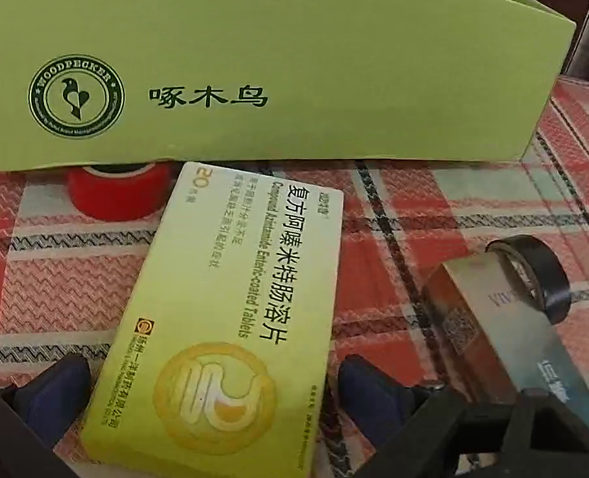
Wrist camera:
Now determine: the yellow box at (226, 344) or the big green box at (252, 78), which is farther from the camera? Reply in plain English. Seen from the camera, of the yellow box at (226, 344) and the big green box at (252, 78) the further one is the big green box.
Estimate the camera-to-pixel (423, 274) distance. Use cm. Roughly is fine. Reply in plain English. Looking through the camera, pixel (423, 274) is about 20 cm away.
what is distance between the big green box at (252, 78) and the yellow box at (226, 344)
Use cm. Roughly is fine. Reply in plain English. In the real scene, the big green box at (252, 78) and the yellow box at (226, 344) are separated by 10 cm, point to point.
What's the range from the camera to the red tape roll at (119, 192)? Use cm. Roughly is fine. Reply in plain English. The red tape roll at (119, 192) sits 18 cm from the camera.
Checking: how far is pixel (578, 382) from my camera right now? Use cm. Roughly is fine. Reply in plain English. Pixel (578, 382) sits 14 cm from the camera.
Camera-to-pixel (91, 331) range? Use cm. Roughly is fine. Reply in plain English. The camera is separated from pixel (91, 331) by 16 cm.
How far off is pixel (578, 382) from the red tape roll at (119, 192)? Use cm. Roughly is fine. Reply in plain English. As the crow flies, the red tape roll at (119, 192) to pixel (578, 382) is 19 cm.
